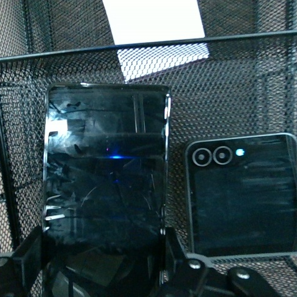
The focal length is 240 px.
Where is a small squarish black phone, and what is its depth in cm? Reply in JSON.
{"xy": [244, 195], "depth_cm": 15.5}
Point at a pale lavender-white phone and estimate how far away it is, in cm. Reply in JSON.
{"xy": [154, 22], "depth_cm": 19.9}
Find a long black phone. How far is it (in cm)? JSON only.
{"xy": [105, 167], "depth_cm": 13.2}
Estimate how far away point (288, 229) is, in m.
0.155
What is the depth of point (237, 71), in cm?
27.8
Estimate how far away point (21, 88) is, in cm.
19.3
